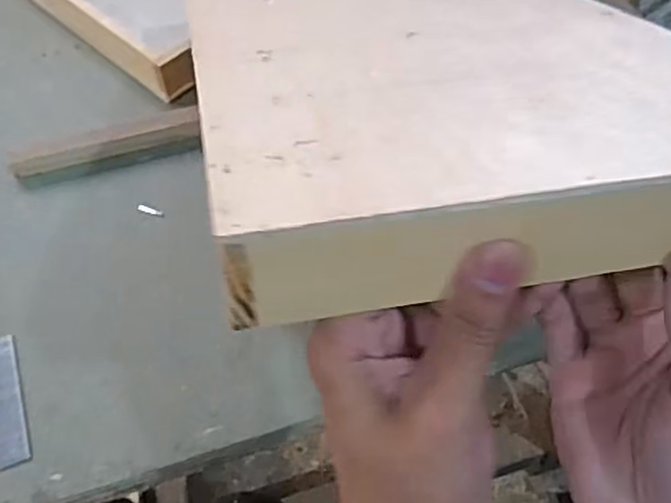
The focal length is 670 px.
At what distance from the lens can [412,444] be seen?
0.665 feet

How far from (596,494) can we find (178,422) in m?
0.23

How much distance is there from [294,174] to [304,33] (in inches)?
6.83

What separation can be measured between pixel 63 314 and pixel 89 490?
117 mm

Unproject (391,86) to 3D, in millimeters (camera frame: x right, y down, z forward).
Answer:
(24, -71, 285)

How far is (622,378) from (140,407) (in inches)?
10.58

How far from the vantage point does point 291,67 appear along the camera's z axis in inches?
12.34

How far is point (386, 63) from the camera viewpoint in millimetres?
312

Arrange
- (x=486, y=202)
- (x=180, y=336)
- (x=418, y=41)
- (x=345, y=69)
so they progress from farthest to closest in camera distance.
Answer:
(x=180, y=336) > (x=418, y=41) > (x=345, y=69) > (x=486, y=202)

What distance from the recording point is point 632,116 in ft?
0.81

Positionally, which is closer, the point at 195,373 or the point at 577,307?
the point at 577,307

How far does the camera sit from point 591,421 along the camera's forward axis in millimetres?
259

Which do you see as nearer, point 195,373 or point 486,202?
point 486,202

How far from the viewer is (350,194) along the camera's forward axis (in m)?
0.20

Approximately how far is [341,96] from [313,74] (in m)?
0.03

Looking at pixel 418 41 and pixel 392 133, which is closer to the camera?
pixel 392 133

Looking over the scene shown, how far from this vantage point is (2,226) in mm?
470

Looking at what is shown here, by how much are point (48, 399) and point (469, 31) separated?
0.32m

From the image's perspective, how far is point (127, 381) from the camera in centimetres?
40.7

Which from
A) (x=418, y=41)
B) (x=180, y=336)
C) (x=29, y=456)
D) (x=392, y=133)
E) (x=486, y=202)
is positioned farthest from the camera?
(x=180, y=336)

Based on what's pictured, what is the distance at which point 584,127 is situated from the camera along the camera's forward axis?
0.793 feet

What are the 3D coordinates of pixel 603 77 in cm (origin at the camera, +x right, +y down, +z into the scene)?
(11.6, -7.5, 28.9)

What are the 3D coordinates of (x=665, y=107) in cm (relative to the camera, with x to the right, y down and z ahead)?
(12.6, -5.5, 25.6)
